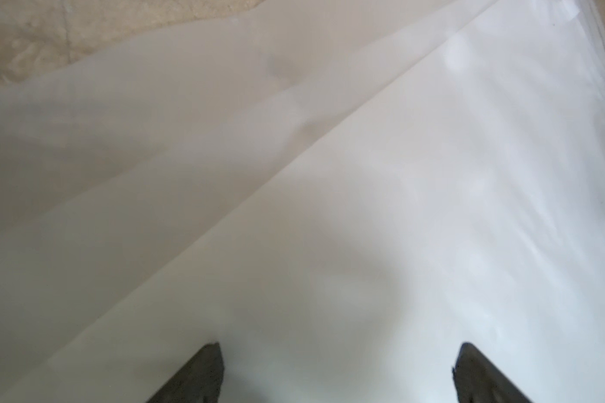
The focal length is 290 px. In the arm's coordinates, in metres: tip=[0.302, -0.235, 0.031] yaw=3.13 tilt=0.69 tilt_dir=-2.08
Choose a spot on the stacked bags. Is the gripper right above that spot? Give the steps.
Stacked bags: pixel (423, 211)
Where the gripper would land: (324, 343)
Gap right in the image ≈ 0.043 m
Gap up in the image ≈ 0.049 m
Image right, in the arm's axes = (cos(yaw), sin(yaw)) = (cos(3.13), sin(3.13)) = (-1.000, 0.012)
Image up, in the arm's axes = (-sin(yaw), cos(yaw)) = (-0.012, -1.000)
Move = gap right × image right + gap up × image up = 0.043 × (-1.000, 0.012) + 0.049 × (-0.012, -1.000) = (-0.044, -0.048) m
Goal = tip + move = (0.302, -0.235) + (-0.044, -0.048) = (0.258, -0.283) m
Distance to move = √((-0.044)² + (-0.048)²) = 0.065 m
Lined up (within 0.02 m)? 0.065 ≥ 0.02, so no
